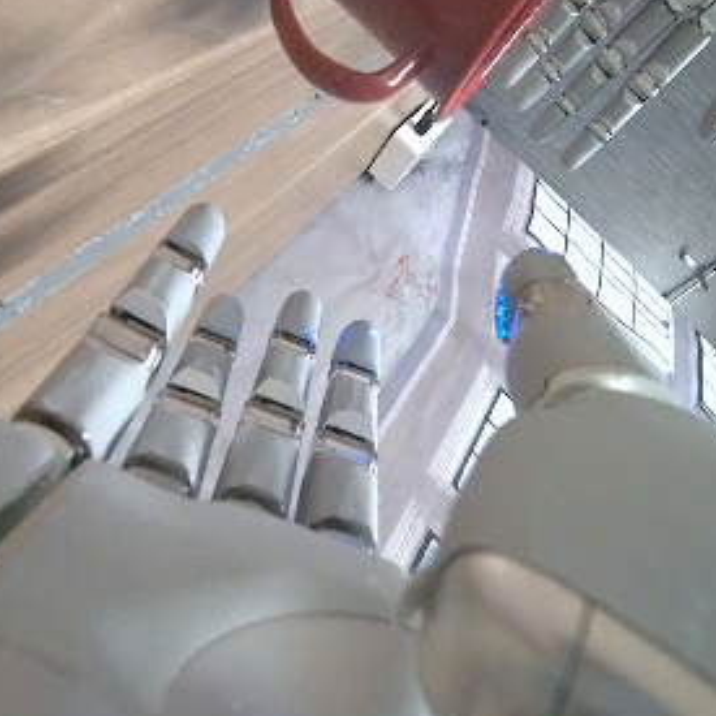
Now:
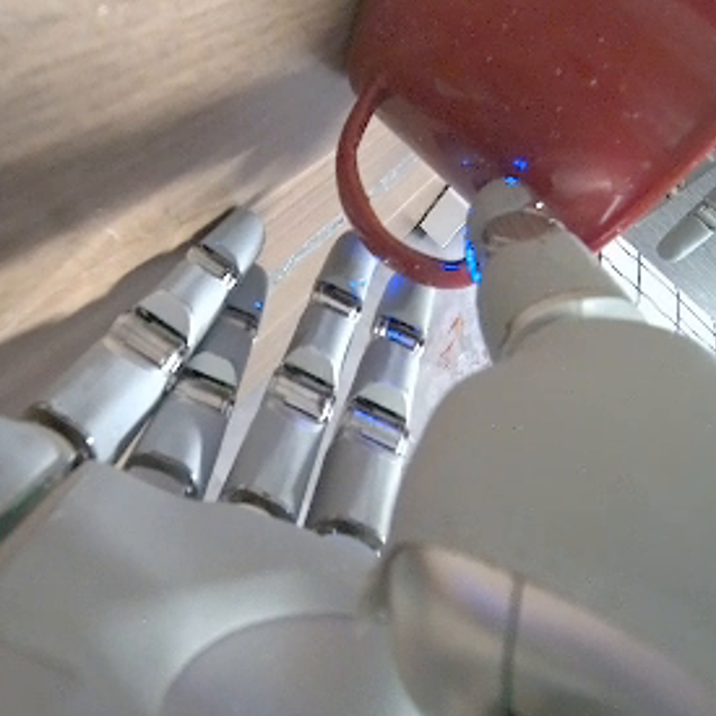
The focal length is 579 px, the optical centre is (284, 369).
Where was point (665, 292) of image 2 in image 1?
[592, 244]
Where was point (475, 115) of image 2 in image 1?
out of view
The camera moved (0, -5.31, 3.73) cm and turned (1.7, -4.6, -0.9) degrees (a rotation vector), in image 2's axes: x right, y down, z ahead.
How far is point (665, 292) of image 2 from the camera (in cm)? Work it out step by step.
Match in image 1: (592, 244)
Lens distortion: small, but non-square pixels can throw off triangulation
Depth by eye ~ 98.5 cm
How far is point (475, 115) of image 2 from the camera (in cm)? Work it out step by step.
Match in image 1: out of view, so can't triangulate
Depth by eye ~ 13.1 cm
